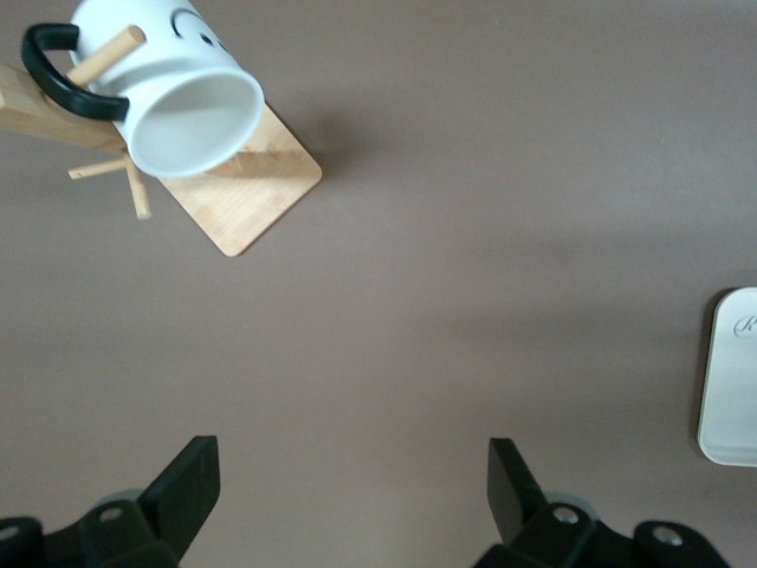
lateral correction for the cup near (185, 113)	114 mm to the left
the black loop handle height off gripper centerline, wrist view	185 mm up
the cup axial distance ahead of gripper	136 mm
the cup vertical alignment error from the gripper axis, hand camera	161 mm up
lateral move to align with the black loop handle	165 mm to the left
